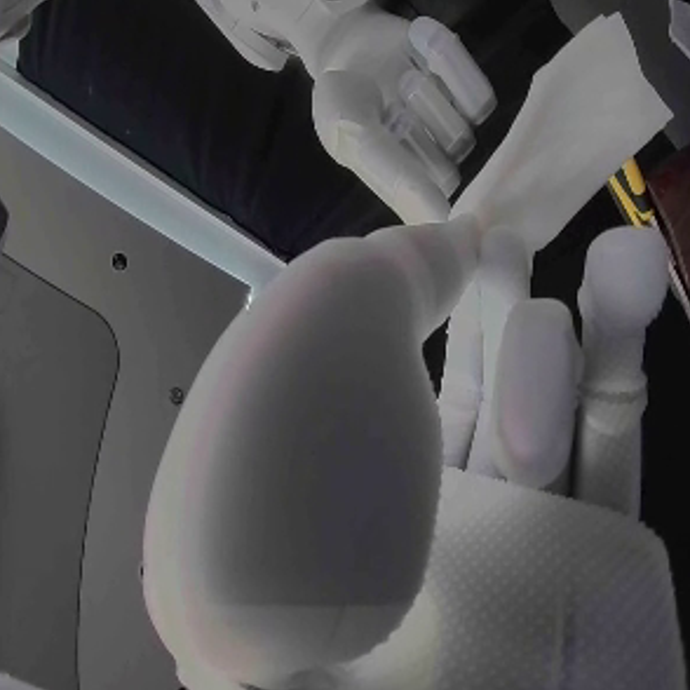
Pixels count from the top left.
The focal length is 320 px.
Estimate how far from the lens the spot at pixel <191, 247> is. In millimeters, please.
approx. 1489 mm

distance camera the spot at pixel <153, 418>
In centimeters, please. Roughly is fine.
approx. 128 cm

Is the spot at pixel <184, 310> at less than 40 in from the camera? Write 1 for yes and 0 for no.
0

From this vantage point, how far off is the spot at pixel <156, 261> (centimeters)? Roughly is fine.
approx. 138 cm

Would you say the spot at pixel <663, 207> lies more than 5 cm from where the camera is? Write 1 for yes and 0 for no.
1

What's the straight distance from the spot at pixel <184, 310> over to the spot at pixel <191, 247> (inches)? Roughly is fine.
approx. 10 in

